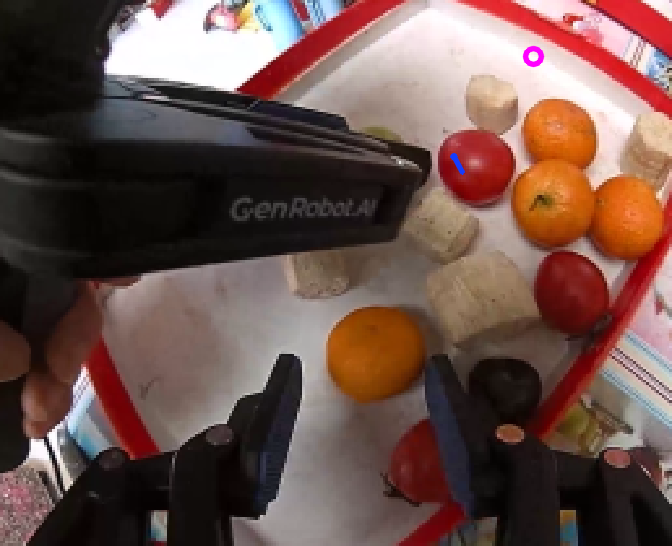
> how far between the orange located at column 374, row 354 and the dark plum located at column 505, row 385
Approx. 4.7 cm
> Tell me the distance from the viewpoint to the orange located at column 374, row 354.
Approx. 12.5 cm
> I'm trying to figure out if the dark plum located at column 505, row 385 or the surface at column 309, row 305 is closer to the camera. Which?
The dark plum located at column 505, row 385
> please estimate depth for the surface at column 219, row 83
Approx. 154.8 cm
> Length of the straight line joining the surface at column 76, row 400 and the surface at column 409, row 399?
Approx. 20.0 cm
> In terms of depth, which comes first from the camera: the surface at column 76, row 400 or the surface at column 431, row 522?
The surface at column 431, row 522
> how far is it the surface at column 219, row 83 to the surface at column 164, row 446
Approx. 176.3 cm
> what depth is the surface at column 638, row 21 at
Approx. 15.9 cm
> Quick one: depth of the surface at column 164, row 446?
Approx. 15.5 cm
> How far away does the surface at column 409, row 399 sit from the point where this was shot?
Approx. 14.0 cm
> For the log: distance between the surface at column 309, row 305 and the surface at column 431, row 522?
Approx. 10.2 cm
